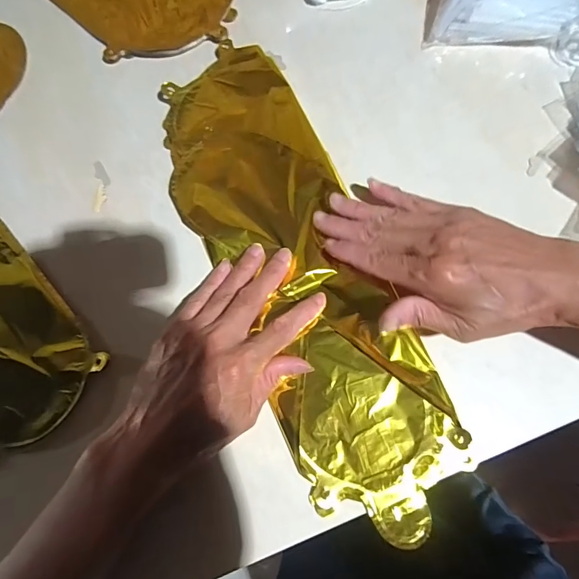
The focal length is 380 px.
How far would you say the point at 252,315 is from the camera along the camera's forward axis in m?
0.287

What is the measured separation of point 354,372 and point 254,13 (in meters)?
0.365

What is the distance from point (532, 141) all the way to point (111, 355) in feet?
1.342

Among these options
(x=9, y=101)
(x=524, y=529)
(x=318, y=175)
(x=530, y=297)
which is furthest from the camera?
(x=524, y=529)

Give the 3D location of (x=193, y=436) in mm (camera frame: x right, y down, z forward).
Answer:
(-64, 98, 255)

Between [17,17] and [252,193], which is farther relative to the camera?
[17,17]

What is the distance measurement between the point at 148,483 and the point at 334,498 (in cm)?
13.0

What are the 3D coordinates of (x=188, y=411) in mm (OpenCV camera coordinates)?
(-67, 81, 254)

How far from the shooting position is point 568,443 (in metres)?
1.049

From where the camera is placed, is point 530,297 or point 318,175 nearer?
point 530,297

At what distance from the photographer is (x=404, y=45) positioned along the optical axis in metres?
0.376

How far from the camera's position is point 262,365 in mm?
276

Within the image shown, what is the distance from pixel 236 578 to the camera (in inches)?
38.72

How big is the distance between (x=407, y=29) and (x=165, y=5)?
0.244m

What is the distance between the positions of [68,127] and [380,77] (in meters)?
0.300

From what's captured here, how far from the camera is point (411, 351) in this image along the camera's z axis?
0.977 feet

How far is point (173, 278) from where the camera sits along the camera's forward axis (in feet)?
1.069

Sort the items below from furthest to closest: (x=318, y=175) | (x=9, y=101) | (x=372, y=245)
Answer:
(x=9, y=101), (x=318, y=175), (x=372, y=245)

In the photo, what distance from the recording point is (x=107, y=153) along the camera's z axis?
1.170 ft

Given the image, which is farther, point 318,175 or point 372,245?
point 318,175

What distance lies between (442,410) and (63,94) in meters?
0.443

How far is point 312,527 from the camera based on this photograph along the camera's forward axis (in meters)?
0.276

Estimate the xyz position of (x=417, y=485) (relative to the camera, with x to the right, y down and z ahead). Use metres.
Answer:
(0.093, 0.141, 0.276)
